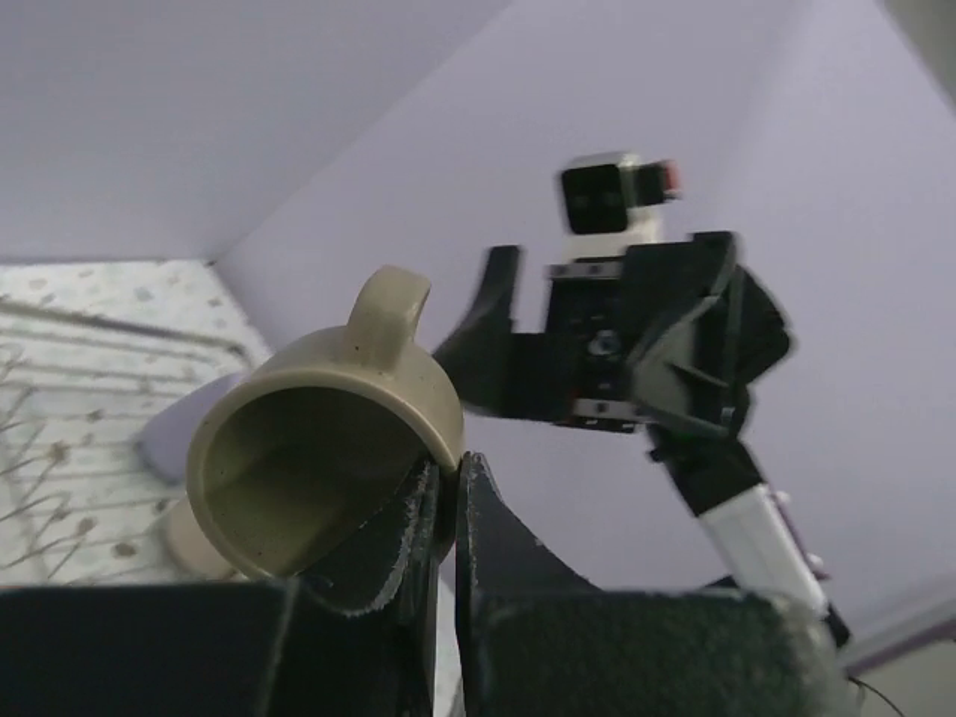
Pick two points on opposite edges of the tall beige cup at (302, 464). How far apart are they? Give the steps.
True size: about 6.7 cm
Opposite edges: (209, 540), (432, 358)
Size in pixels = sqrt((432 - 209)^2 + (540 - 358)^2) = 288 px
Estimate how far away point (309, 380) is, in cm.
12.3
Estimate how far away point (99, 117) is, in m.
0.49
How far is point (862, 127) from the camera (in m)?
0.72
